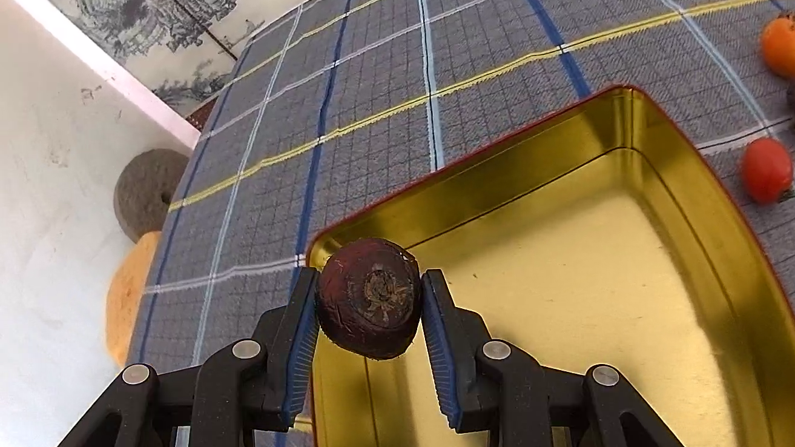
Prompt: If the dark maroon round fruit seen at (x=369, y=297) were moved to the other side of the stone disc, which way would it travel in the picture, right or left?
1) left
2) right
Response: 1

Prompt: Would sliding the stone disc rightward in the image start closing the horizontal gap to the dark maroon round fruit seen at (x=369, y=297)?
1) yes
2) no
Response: 1

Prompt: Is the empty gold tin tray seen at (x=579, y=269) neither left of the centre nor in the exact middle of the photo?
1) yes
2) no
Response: 1

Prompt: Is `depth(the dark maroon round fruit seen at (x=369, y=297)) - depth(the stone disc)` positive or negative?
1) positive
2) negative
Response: 2

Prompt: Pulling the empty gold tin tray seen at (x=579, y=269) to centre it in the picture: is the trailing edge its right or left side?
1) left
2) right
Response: 2

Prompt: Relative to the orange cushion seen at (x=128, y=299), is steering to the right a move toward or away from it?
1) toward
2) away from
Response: 2

